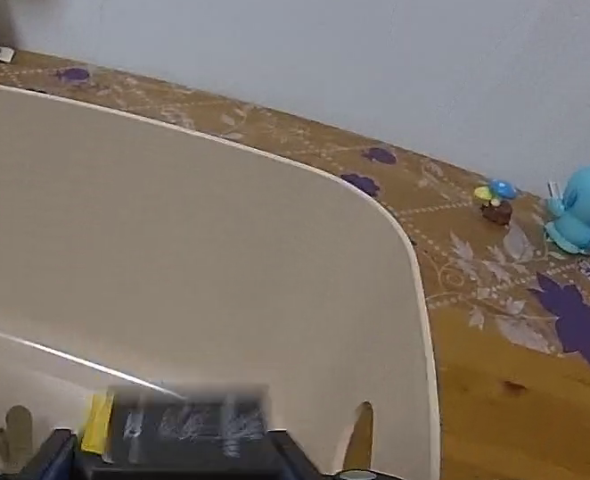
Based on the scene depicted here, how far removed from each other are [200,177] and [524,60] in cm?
34.4

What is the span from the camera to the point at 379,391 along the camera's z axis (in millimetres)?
183

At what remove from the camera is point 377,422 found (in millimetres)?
174

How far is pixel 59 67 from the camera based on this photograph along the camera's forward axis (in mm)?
504

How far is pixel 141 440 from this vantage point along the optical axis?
0.385ft

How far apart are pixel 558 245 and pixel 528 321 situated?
0.361 feet

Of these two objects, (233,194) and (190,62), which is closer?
(233,194)

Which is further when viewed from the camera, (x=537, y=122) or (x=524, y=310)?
(x=537, y=122)

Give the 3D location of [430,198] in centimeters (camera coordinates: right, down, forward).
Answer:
(9.8, -3.0, 47.2)

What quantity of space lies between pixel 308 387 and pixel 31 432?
107 millimetres

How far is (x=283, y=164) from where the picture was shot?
0.716ft

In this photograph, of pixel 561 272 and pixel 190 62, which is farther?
pixel 190 62

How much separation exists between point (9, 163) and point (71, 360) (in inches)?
3.52

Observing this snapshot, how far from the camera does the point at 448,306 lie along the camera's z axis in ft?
1.241

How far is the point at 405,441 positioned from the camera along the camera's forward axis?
0.152 metres

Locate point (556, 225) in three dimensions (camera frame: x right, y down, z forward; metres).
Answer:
(0.196, -0.014, 0.471)

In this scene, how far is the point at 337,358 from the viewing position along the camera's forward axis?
225 mm

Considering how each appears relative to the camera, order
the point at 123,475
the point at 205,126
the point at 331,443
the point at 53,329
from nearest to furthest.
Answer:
the point at 123,475
the point at 331,443
the point at 53,329
the point at 205,126

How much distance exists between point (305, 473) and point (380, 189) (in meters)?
0.367

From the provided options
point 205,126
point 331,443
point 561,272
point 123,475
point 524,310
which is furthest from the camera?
point 205,126

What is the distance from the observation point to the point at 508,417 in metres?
0.319

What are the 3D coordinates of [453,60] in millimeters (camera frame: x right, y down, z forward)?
(122, -135, 483)

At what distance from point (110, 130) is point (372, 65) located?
31.5cm
